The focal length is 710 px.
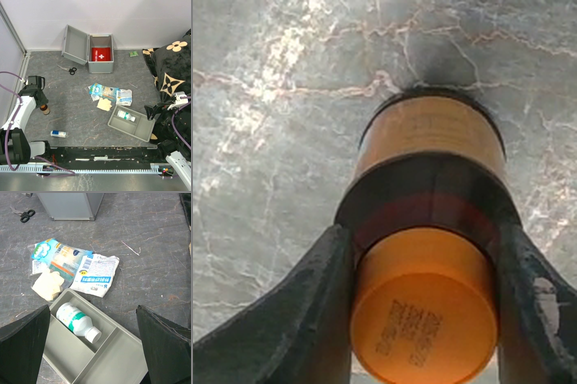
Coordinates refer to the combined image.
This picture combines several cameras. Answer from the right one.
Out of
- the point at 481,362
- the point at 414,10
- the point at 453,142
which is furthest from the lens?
the point at 414,10

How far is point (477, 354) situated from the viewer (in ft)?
0.271

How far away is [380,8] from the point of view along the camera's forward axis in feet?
0.677

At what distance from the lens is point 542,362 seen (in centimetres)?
7.9

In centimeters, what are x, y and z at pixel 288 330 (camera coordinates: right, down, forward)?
(-1.2, 1.8, 9.4)

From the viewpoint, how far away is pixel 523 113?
0.214 meters

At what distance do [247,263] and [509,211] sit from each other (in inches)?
4.46

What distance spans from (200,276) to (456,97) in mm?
108

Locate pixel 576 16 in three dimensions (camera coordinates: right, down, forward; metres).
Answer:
(0.057, -0.051, 0.202)

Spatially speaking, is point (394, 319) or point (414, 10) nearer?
point (394, 319)

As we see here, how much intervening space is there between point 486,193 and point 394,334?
0.241 feet

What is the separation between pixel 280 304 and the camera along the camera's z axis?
0.327 ft

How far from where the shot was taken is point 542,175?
222mm

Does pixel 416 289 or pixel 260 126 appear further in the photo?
pixel 260 126

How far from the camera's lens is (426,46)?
0.687 feet

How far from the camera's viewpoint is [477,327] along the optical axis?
0.297 feet

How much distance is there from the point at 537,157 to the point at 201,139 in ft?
0.347
